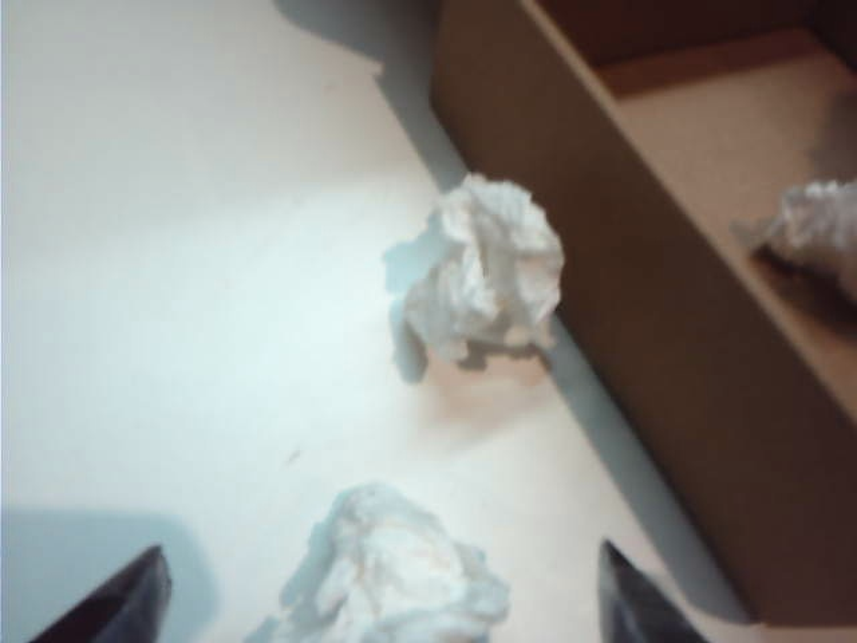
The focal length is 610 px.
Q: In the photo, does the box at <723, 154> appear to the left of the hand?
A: no
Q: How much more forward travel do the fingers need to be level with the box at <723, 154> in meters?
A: 0.164 meters in the pointing direction.
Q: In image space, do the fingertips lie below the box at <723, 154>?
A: Yes.
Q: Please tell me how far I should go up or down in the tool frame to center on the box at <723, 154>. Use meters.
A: 0.024 meters up in the wrist view.
